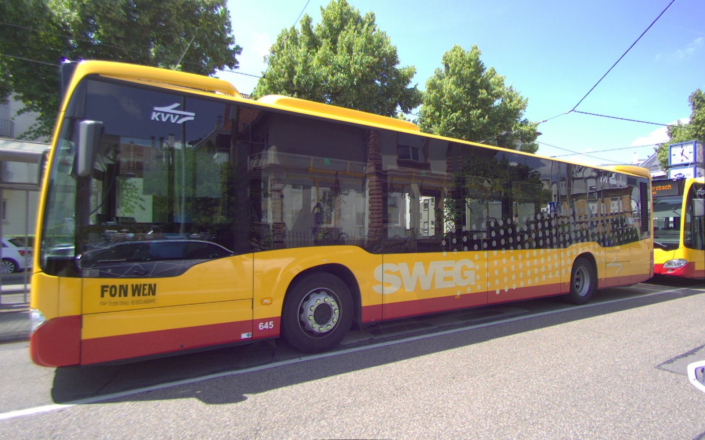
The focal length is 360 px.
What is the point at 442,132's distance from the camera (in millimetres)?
5569

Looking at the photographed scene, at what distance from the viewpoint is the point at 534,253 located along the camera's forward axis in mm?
6528

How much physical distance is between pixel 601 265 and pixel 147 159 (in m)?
8.64

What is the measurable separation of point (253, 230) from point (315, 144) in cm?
119

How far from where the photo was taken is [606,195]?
9.15 meters

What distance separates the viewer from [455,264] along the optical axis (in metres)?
5.46

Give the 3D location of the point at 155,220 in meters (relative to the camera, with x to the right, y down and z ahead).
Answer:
(-1.95, -0.02, 3.53)

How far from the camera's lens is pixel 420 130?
5.24 m

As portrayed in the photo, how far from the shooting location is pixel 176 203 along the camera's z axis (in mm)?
3723

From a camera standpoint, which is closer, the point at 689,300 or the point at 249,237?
the point at 249,237

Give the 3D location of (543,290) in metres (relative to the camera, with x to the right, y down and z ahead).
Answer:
(3.47, 1.20, 6.64)

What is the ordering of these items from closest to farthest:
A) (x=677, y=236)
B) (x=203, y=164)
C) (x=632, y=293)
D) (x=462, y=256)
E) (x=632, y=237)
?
1. (x=203, y=164)
2. (x=462, y=256)
3. (x=632, y=293)
4. (x=632, y=237)
5. (x=677, y=236)

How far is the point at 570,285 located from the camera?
7136 mm

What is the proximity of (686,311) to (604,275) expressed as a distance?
166 centimetres

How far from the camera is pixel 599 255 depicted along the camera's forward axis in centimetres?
775

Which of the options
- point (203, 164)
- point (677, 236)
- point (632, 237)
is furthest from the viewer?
point (677, 236)

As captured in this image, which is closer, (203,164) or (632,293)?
(203,164)

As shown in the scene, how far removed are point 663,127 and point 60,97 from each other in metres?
36.0

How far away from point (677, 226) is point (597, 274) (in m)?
4.14

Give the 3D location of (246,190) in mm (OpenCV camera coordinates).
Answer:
(-1166, -337, 3895)

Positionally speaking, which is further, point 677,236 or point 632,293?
point 677,236

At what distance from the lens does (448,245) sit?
530 cm

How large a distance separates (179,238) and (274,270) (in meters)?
1.05
